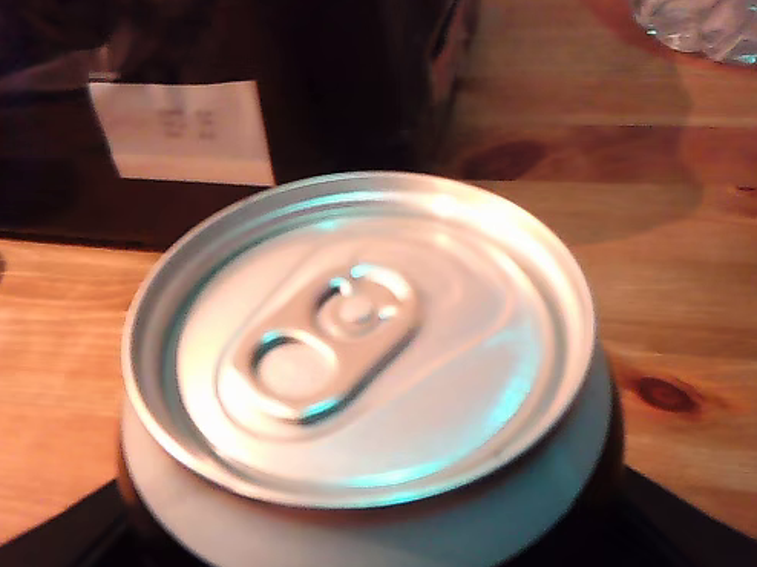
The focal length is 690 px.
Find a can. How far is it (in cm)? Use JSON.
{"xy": [374, 435], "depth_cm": 7.0}
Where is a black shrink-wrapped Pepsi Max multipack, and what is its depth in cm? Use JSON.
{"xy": [91, 88], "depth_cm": 23.6}
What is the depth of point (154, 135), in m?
0.24
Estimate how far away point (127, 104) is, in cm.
23.6
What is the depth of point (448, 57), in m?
0.31
